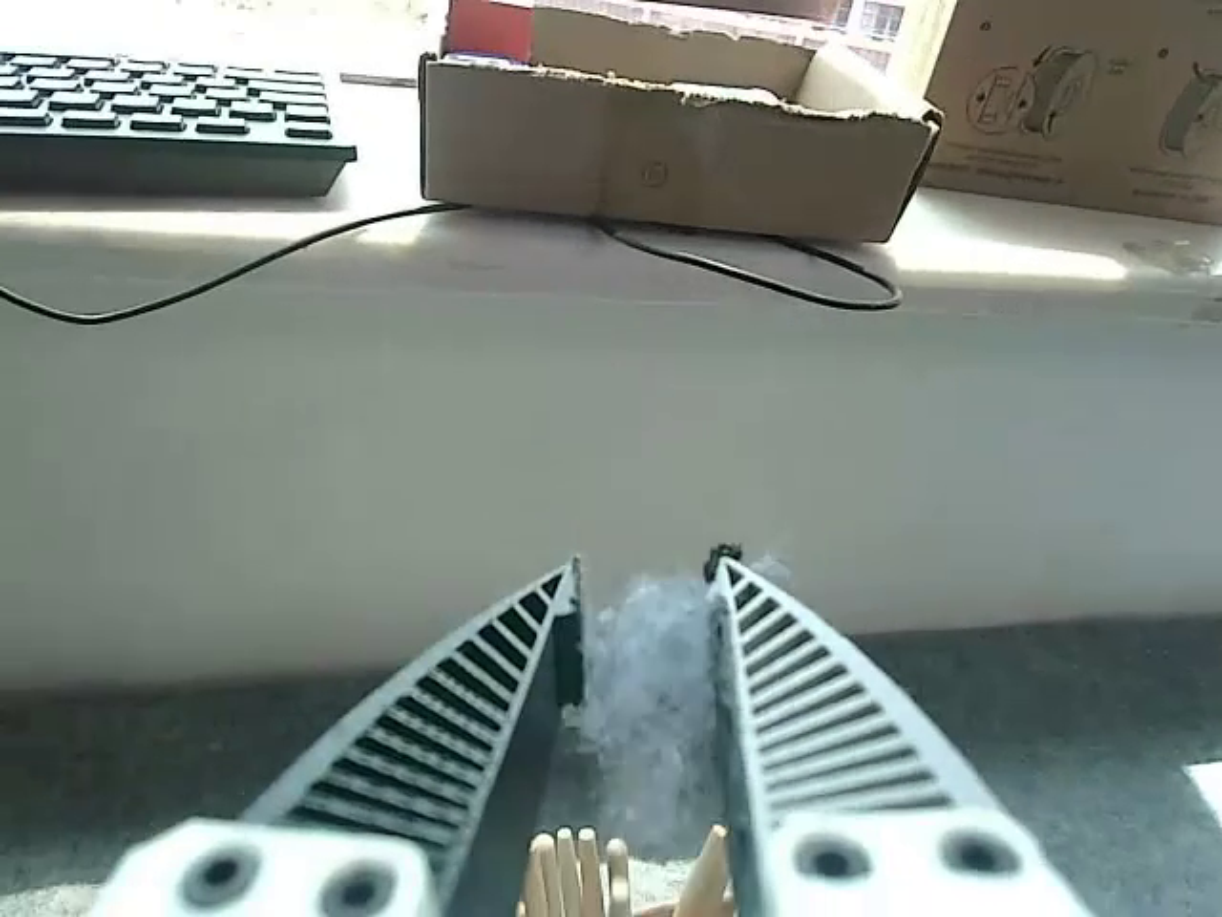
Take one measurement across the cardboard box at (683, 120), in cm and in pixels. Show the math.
Actual span ≈ 18.5 cm
Opposite edges: (420, 95), (933, 145)
Span in pixels = √((933 - 420)² + (145 - 95)²) = 515 px
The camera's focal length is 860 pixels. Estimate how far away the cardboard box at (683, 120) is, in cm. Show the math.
Distance from the camera = focal length × actual span / span in pixels = 860 × 18.5 / 515 = 30.9 cm
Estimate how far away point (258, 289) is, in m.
0.33
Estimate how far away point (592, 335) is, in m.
0.37
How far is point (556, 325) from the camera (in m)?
0.36
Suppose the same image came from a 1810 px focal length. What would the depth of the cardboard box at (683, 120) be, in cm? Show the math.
Distance from the camera = focal length × actual span / span in pixels = 1810 × 18.5 / 515 = 65.0 cm
